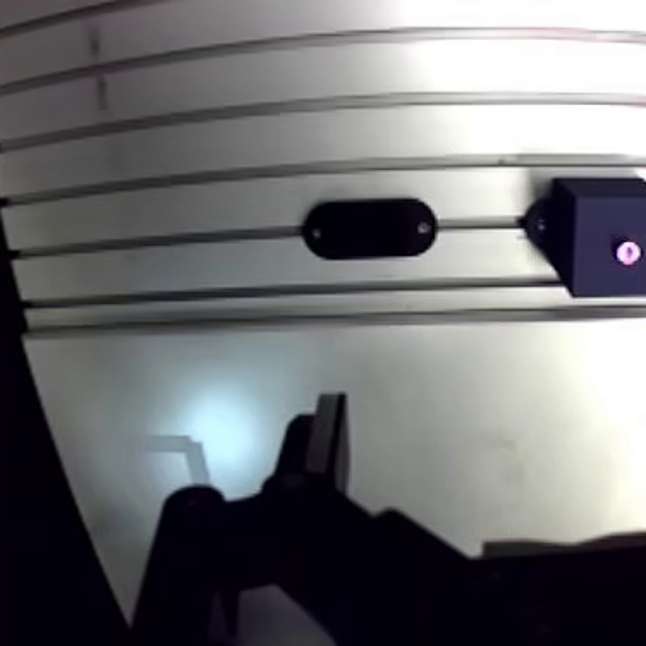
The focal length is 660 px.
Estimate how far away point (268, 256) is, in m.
0.529
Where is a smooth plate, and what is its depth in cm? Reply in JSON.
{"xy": [444, 370], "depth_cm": 56.1}
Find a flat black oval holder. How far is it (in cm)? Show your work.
Position in the image: (371, 225)
Opposite edges: (299, 231), (437, 227)
Apparent size = √((437 - 299)² + (231 - 227)²) = 138 px
Physical size ≈ 10.6 cm
Distance = focal length × physical size / apparent size = 660 × 10.6 / 138 = 50.7 cm
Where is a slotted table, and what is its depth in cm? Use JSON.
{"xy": [270, 153], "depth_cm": 49.3}
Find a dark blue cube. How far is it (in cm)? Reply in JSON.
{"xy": [614, 234], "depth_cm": 44.2}
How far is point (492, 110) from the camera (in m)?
0.476
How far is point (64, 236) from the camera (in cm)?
52.3
